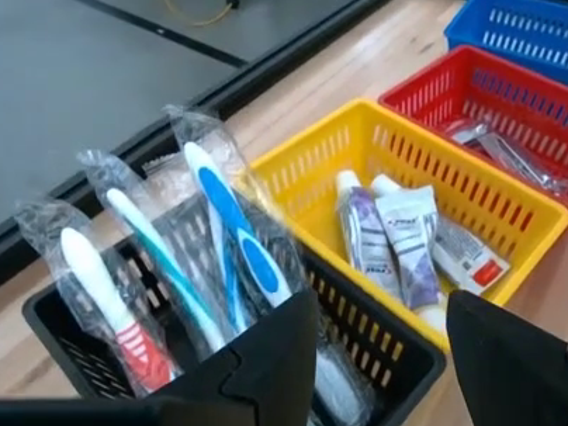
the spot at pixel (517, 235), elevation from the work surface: 30 millimeters
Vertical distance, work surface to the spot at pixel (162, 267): 56 millimeters
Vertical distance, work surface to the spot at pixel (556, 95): 50 millimeters
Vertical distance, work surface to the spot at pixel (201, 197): 62 millimeters
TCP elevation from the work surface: 134 millimeters
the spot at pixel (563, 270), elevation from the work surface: 0 millimeters
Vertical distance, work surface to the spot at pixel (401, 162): 31 millimeters
